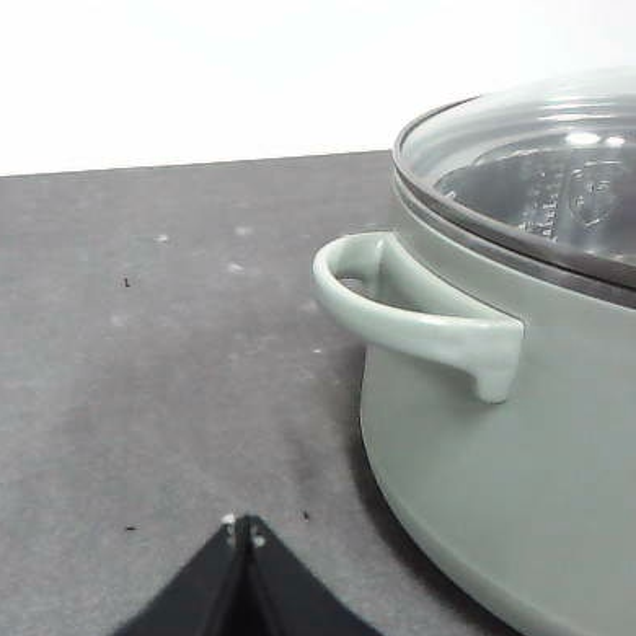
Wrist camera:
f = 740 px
which direction in depth does the lid travel to get to the pot at pixel (x=552, y=305): farther from the camera or closer to it? Format: JSON
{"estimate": "closer"}
The lid right or left of gripper? Format: JSON
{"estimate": "right"}
The pot at pixel (x=552, y=305) right of jaws? Format: JSON
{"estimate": true}
Relative to the lid, is the pot at pixel (x=552, y=305) up or down in the image? Format: JSON
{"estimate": "down"}
